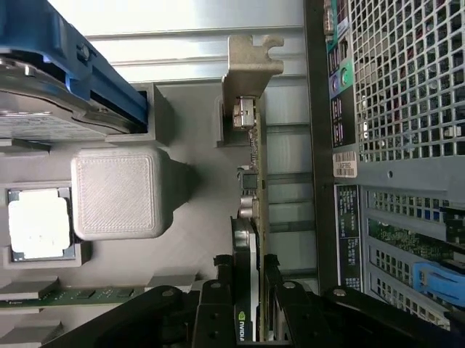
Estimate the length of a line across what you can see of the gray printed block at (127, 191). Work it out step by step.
Real size: about 2.8 cm
Endpoints: (125, 148), (130, 238)
Apparent size = sqrt((130 - 125)^2 + (238 - 148)^2) = 90 px
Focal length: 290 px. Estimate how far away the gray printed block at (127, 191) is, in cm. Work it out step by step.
Depth = focal length * real size / apparent size = 290 * 2.8 / 90 = 9.0 cm
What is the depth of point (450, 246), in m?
0.107
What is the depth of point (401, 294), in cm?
16.9
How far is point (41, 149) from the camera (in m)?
0.211
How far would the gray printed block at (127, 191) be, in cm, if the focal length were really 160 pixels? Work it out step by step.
Depth = focal length * real size / apparent size = 160 * 2.8 / 90 = 5.0 cm
